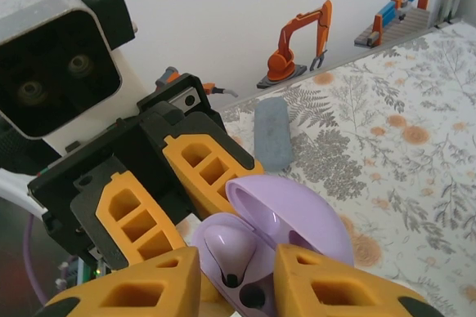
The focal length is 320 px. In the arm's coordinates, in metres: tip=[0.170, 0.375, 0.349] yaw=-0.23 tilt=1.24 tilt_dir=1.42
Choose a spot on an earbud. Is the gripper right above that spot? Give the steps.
Earbud: at (228, 247)
Spot straight below the gripper: (237, 262)
Gap right in the image: about -0.003 m
Gap up in the image: about 0.004 m
Image right, in the arm's axes = (cos(yaw), sin(yaw)) = (cos(-0.23), sin(-0.23)) = (0.974, -0.228)
Image up, in the arm's axes = (-sin(yaw), cos(yaw)) = (0.228, 0.974)
Move = gap right * image right + gap up * image up = -0.003 * (0.974, -0.228) + 0.004 * (0.228, 0.974) = (-0.002, 0.005) m
Goal = tip + move = (0.170, 0.375) + (-0.002, 0.005) = (0.168, 0.380) m
Length of the move = sqrt((-0.002)^2 + 0.005^2) = 0.005 m
Lined up (within 0.02 m)? 0.005 < 0.02, so yes
